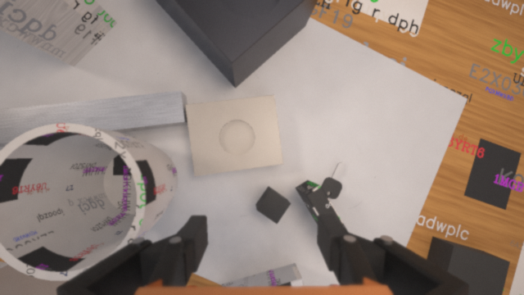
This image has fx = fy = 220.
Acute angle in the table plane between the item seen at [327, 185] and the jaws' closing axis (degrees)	63
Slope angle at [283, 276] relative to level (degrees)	90
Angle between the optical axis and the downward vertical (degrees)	5
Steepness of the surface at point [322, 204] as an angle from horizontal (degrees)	0
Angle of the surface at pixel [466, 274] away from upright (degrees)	90
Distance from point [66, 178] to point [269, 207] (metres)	0.16
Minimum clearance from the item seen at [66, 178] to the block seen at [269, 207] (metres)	0.07
